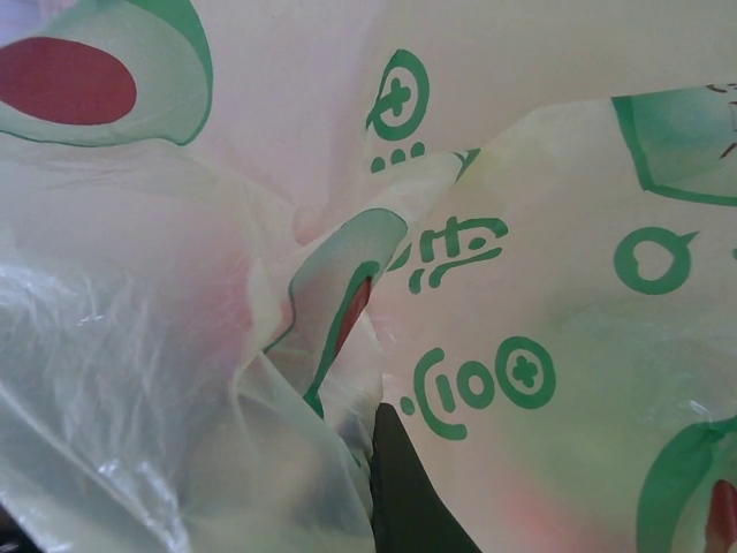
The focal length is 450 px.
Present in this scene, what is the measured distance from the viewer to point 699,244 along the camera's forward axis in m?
0.17

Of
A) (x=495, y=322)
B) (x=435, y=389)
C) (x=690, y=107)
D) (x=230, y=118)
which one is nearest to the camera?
(x=690, y=107)

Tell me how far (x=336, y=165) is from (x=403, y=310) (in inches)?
3.92

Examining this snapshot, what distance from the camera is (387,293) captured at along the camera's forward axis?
0.27 meters

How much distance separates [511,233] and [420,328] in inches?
3.05

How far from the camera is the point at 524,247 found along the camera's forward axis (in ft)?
0.68

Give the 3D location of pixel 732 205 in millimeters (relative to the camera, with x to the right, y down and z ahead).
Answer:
(130, -24, 159)

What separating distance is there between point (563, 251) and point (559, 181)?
0.03 m

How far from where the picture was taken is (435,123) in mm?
234

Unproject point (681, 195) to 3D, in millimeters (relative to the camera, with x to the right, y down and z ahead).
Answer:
(117, -29, 167)

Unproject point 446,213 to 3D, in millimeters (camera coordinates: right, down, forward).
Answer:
(41, -30, 230)

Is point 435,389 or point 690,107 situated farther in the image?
point 435,389

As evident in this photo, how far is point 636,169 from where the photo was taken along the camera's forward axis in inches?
6.84

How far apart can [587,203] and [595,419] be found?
95mm

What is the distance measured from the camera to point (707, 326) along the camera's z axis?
0.553 feet

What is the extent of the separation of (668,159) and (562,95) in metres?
0.05

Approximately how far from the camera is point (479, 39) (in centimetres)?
21.0

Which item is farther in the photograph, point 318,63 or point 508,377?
point 318,63

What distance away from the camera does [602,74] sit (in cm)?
17.7

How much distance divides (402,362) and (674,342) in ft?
0.45

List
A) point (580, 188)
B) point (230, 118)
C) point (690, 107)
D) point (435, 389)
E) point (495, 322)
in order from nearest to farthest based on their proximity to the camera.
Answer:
point (690, 107) < point (580, 188) < point (495, 322) < point (435, 389) < point (230, 118)

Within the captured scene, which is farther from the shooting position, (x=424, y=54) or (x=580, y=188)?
(x=424, y=54)

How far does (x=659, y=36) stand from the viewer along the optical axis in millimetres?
163
